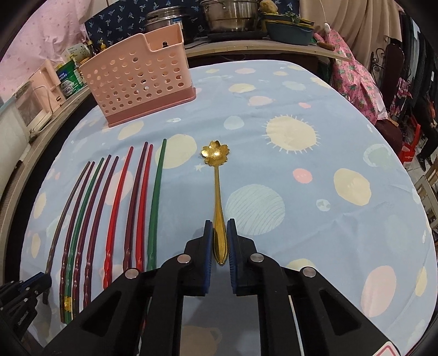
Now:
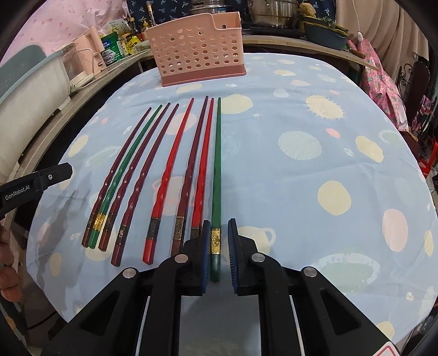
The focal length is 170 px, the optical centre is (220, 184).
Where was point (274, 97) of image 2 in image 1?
[224, 132]
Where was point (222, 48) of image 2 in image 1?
[162, 73]
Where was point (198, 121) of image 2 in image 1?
[134, 185]
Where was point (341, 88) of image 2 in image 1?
[312, 95]
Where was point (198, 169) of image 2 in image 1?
[134, 258]
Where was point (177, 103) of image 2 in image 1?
[116, 156]
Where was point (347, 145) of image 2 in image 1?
[322, 192]
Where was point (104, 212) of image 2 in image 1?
[68, 295]
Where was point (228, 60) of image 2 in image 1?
[171, 85]
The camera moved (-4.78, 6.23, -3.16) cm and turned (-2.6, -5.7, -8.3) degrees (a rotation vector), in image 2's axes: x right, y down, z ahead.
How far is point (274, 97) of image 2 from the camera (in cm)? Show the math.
Same point in image 1: (224, 132)
Lens distortion: too large to triangulate
Depth: about 22.4 cm
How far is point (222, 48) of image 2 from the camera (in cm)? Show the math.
Same point in image 1: (162, 73)
Lens distortion: too large to triangulate
Depth: about 24.8 cm
